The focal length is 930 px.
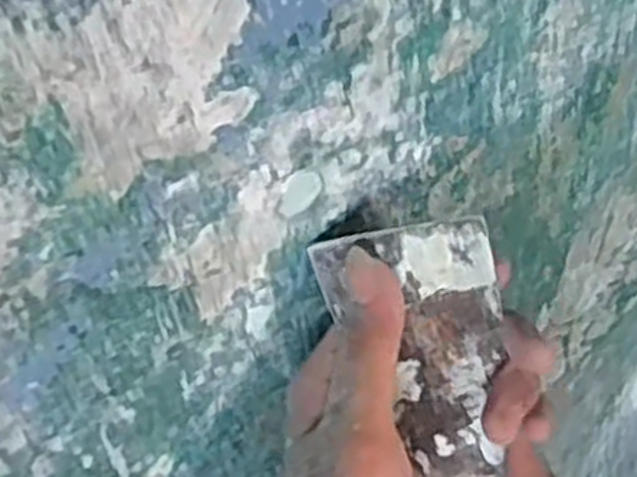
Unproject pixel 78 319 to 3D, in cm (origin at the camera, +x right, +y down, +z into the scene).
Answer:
(-5.8, 1.9, 26.7)

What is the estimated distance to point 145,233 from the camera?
265mm

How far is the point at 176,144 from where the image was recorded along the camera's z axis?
25.4 cm

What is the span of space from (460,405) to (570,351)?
0.303 metres

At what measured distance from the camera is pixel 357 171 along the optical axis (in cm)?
31.8

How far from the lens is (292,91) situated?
272 mm

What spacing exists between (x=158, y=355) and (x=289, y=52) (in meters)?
0.099

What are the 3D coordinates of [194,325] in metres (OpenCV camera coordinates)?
(-0.034, 0.025, 0.303)

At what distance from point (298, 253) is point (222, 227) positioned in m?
0.042

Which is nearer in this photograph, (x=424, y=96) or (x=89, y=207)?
(x=89, y=207)

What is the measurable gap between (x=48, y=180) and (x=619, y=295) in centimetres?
46.5

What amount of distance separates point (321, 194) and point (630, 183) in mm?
267

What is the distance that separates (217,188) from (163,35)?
0.056 metres

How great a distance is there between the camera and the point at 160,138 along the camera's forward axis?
0.249m

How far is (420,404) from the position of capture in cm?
32.6

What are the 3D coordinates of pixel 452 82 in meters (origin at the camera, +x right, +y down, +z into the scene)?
(0.046, -0.055, 0.325)

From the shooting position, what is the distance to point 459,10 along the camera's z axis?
30.4cm

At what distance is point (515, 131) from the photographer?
378 millimetres

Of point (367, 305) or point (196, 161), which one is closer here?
point (196, 161)

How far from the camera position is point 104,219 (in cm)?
25.2
